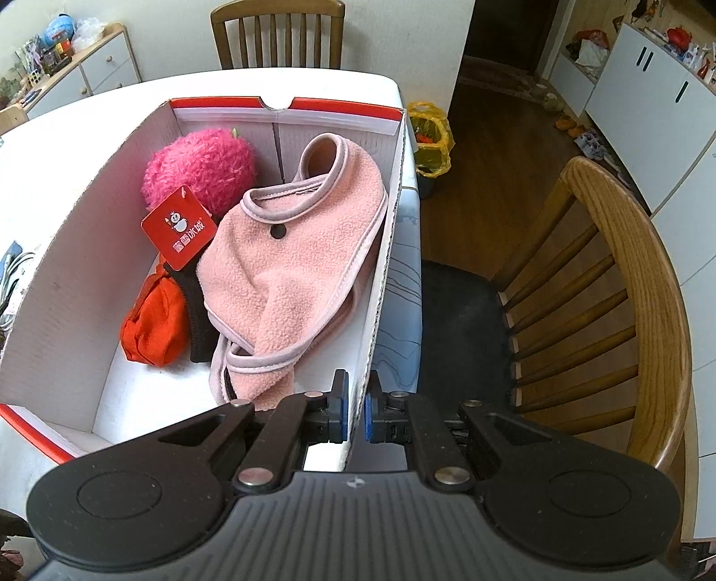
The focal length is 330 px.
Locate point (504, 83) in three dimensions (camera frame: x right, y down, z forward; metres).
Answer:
(1.087, -1.611, 1.963)

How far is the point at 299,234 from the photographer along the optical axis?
0.725 ft

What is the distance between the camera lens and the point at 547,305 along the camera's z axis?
0.478 meters

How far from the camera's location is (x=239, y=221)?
21.8 centimetres

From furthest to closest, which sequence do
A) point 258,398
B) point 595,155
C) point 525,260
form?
1. point 595,155
2. point 525,260
3. point 258,398

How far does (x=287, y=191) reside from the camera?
9.06 inches

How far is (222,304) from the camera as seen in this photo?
0.195 meters

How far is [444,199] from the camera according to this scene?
4.379ft

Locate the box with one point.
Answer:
(388, 250)

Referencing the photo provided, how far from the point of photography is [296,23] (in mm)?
799

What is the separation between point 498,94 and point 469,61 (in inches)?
18.14

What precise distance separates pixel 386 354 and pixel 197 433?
0.174m

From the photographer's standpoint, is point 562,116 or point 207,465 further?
point 562,116

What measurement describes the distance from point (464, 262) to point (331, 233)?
1.061 meters

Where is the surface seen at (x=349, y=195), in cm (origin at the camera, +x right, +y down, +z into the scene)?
(-0.8, -7.0, 22.4)

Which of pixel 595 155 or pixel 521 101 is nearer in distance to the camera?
pixel 595 155

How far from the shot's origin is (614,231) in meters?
0.331

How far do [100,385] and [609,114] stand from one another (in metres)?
2.459
